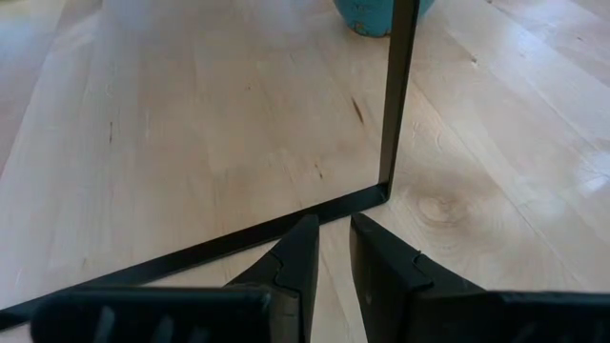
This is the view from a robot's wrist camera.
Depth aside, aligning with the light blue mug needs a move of 3 cm to the right and 8 cm up.
